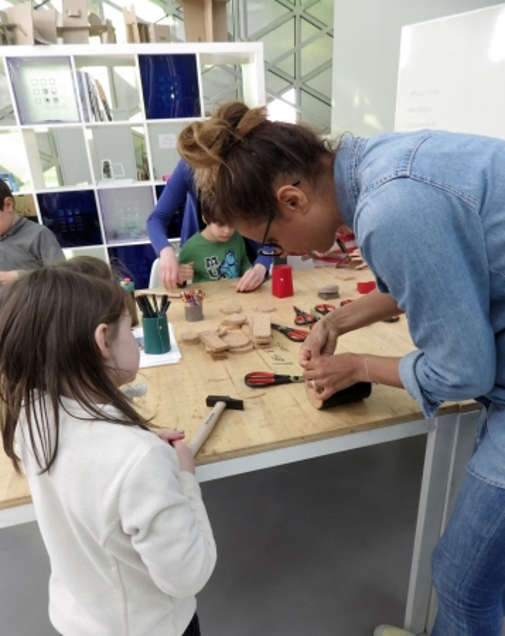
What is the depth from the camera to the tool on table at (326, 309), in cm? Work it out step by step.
Opposite edges: (314, 309), (335, 309)
Actual size parallel to the image plane ≈ 7.0 cm
Apparent size = 335 − 314 = 21 px
Focal length ≈ 440 px
Depth = focal length × actual size / apparent size = 440 × 7.0 / 21 = 146.7 cm
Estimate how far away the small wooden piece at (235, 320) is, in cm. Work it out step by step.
Opposite edges: (221, 321), (246, 321)
Actual size parallel to the image plane ≈ 8.1 cm
Apparent size = 246 − 221 = 25 px
Depth = focal length × actual size / apparent size = 440 × 8.1 / 25 = 142.6 cm
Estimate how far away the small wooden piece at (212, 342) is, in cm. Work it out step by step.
Opposite edges: (200, 333), (227, 348)
Actual size parallel to the image plane ≈ 8.6 cm
Apparent size = √((227 − 200)² + (348 − 333)²) = 31 px
Depth = focal length × actual size / apparent size = 440 × 8.6 / 31 = 122.1 cm
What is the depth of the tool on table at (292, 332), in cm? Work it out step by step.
Opposite edges: (271, 326), (307, 335)
Actual size parallel to the image plane ≈ 10.9 cm
Apparent size = √((307 − 271)² + (335 − 326)²) = 37 px
Depth = focal length × actual size / apparent size = 440 × 10.9 / 37 = 129.6 cm
